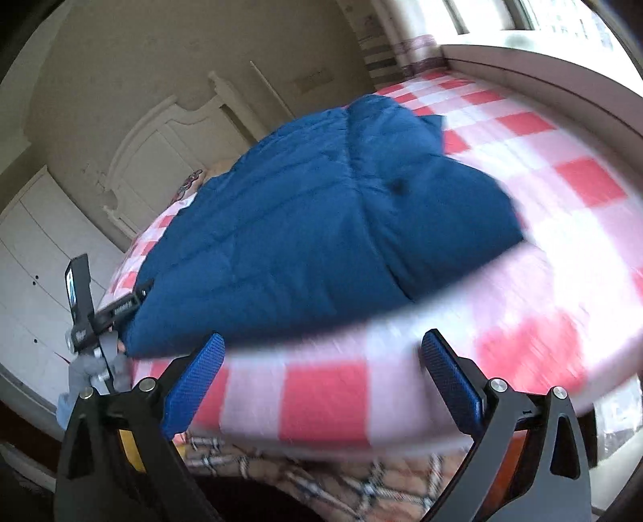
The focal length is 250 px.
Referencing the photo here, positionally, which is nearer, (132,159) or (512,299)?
(512,299)

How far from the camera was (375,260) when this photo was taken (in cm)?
13.6

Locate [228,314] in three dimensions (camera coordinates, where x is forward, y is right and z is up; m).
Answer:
(0.172, -0.068, -0.033)

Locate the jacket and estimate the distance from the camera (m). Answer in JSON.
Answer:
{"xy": [322, 232], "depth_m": 0.157}

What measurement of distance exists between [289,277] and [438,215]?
99 mm

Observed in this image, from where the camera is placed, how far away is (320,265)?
0.152m

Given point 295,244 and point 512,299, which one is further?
point 295,244

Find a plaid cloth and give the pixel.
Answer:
(322, 474)

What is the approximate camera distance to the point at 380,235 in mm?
138

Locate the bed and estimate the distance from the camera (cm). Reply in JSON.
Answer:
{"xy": [322, 401], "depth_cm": 13.1}

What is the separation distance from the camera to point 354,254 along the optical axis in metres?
0.141

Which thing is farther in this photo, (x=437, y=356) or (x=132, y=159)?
(x=132, y=159)

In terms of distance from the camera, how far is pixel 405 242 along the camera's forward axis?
0.131m

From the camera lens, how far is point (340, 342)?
0.149 metres

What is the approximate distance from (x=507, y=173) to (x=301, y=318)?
7.97 inches

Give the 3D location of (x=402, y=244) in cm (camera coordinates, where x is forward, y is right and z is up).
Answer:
(13.2, 4.4, 1.3)

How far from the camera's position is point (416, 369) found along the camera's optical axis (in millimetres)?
117

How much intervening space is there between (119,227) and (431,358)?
2512 millimetres

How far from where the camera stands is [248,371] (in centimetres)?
16.7

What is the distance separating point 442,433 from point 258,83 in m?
1.398
